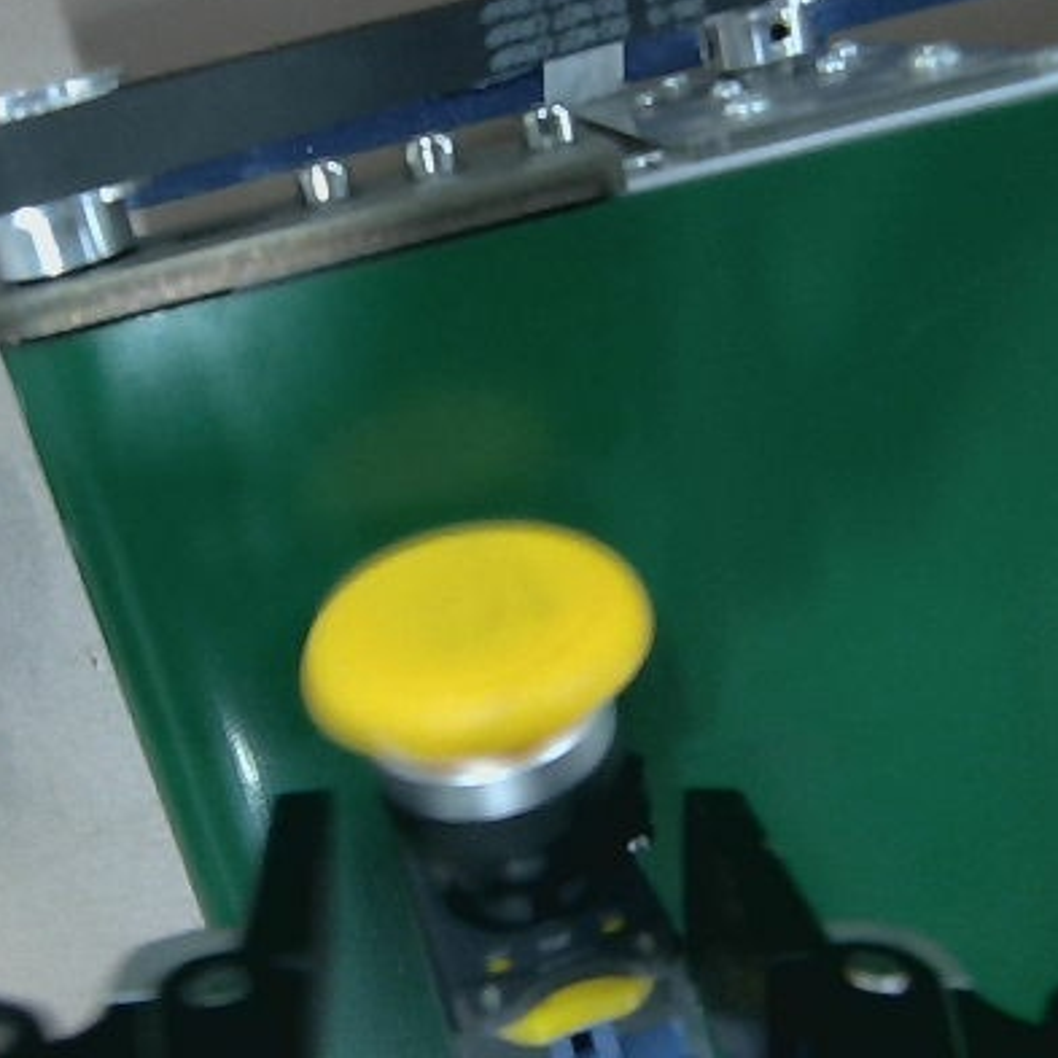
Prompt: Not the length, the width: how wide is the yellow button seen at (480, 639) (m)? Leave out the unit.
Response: 0.041

